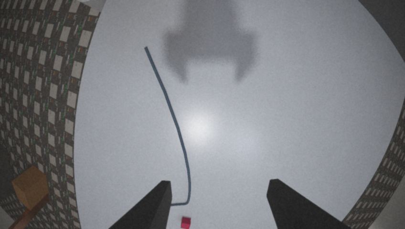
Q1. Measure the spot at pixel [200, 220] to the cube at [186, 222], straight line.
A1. ~38mm

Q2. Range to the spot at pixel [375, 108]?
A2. The spot at pixel [375, 108] sits about 283mm away.

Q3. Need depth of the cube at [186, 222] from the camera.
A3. About 323mm.

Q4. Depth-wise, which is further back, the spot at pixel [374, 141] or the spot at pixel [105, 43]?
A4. The more distant is the spot at pixel [374, 141].

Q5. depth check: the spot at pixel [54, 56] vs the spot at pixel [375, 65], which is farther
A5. The spot at pixel [54, 56] is deeper.

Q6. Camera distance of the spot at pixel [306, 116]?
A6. Estimated at 284mm.

